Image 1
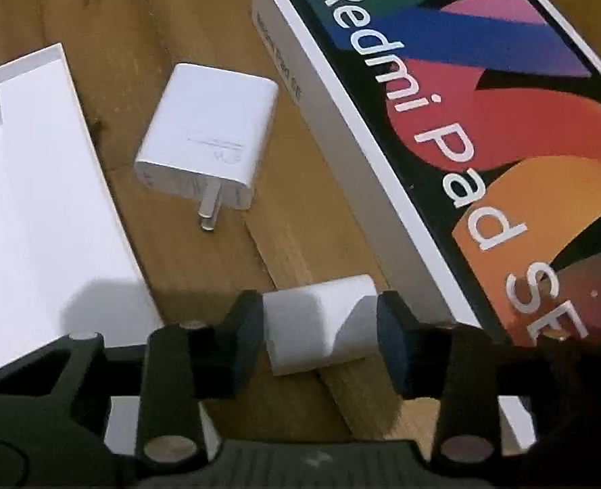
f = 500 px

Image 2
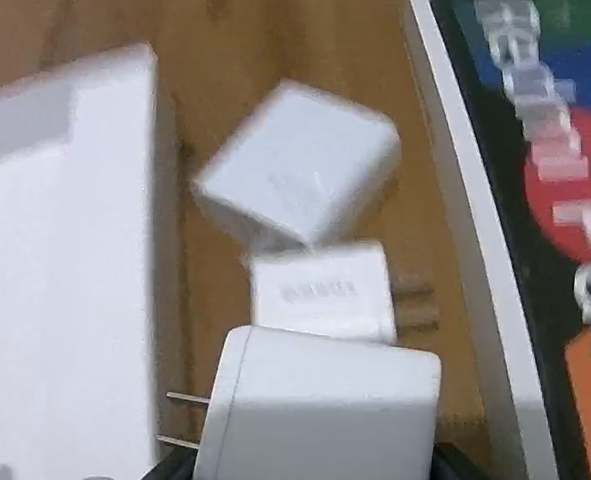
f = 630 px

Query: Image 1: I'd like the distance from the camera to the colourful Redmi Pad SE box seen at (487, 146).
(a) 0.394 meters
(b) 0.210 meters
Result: b
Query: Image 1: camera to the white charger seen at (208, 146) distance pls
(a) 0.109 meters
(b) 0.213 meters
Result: b
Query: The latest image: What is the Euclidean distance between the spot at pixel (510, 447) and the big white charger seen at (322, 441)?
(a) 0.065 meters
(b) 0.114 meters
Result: a
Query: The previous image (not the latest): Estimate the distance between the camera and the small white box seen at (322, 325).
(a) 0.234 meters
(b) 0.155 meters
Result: b
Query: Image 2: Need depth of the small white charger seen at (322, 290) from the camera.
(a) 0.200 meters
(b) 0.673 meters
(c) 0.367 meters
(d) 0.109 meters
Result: a
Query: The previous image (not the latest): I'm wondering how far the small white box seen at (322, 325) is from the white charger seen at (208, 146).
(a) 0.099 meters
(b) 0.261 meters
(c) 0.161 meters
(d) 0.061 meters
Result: a
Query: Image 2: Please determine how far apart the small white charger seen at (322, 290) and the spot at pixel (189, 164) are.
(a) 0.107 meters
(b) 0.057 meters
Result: a
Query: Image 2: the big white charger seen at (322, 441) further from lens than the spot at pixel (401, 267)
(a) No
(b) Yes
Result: a
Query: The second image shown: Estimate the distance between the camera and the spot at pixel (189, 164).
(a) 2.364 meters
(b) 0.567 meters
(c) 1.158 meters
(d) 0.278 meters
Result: d
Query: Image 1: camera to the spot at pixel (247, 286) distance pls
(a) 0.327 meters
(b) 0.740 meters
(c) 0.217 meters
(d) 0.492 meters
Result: c
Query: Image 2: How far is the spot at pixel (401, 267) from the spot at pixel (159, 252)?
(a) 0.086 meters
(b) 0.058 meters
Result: a
